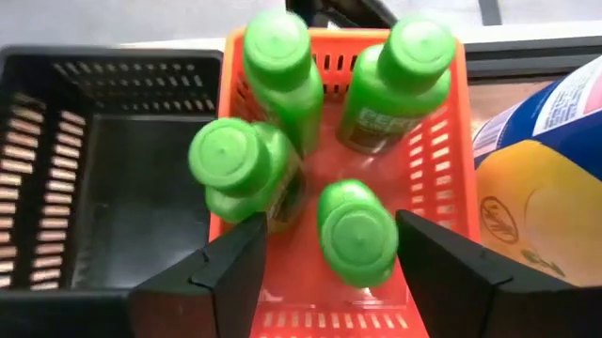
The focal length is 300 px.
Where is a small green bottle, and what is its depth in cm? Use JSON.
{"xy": [356, 222], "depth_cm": 8.3}
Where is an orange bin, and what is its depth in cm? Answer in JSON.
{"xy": [419, 176], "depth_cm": 16.9}
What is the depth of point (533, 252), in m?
0.132
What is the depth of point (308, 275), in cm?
17.5
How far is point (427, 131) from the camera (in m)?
0.161
